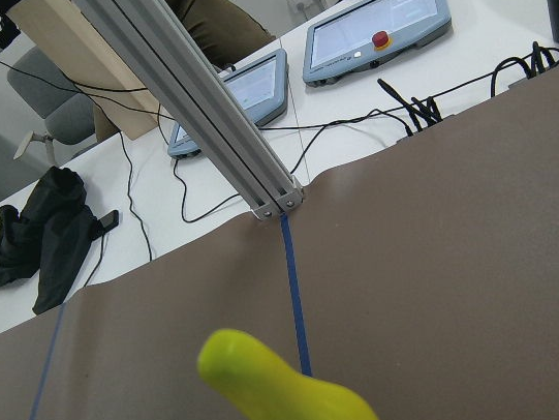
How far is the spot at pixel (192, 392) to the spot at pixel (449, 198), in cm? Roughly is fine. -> around 35 cm
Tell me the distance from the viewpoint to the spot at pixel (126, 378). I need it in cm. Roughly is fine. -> around 58 cm
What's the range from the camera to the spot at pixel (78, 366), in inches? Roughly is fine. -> around 25 in
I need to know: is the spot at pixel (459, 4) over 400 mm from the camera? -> yep
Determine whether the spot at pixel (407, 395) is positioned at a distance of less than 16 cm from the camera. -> nope
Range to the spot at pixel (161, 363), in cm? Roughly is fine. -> around 57 cm
